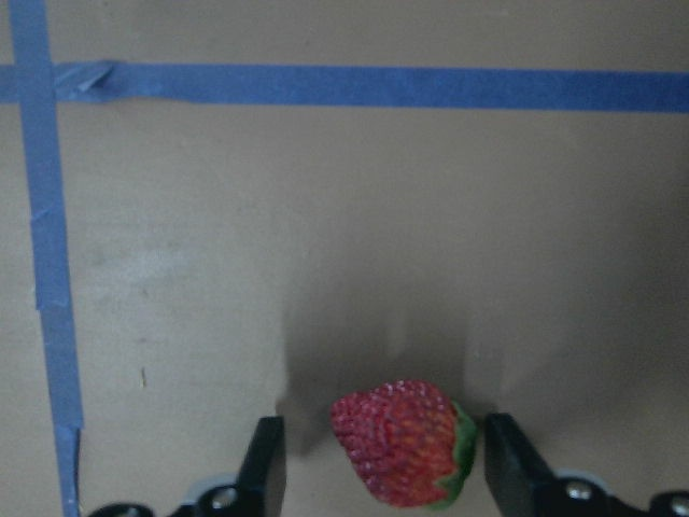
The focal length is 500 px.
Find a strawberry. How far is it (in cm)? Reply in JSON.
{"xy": [407, 438], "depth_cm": 12.8}
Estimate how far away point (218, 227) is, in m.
0.141
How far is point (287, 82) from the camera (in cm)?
13.2
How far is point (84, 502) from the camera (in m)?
0.162
